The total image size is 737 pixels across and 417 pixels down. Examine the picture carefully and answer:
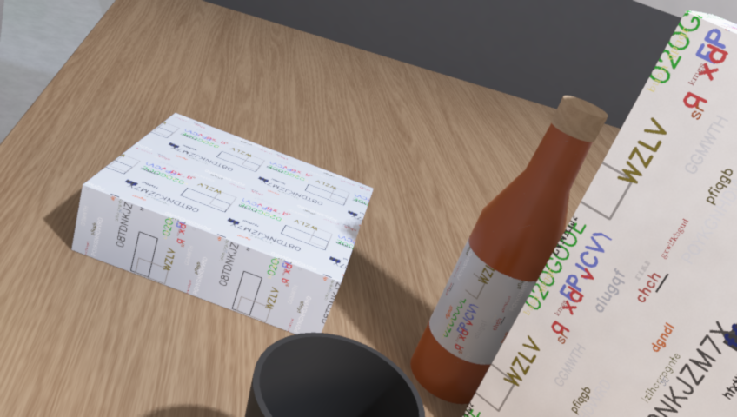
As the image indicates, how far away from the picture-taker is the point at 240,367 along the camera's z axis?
476 mm

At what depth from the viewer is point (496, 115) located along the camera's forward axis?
1195 mm

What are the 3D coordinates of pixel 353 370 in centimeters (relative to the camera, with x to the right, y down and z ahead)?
(-0.8, 8.2, 35.7)

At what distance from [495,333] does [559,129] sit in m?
0.15

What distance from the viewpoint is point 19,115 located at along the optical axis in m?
2.42

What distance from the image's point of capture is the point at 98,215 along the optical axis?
0.51m

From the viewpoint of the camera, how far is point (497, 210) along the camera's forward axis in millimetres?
467

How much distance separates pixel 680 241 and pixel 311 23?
961mm

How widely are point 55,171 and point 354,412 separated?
1.248ft

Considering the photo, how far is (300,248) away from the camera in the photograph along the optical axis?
51.7 cm

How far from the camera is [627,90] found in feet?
4.47

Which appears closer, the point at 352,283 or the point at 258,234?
the point at 258,234

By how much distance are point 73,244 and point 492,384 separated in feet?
1.04

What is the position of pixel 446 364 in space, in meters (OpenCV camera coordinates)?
(0.056, 0.112, 0.506)

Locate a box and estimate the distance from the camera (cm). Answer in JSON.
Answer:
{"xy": [225, 222], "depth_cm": 51.4}

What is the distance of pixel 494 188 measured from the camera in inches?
35.66

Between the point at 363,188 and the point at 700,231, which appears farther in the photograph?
the point at 363,188
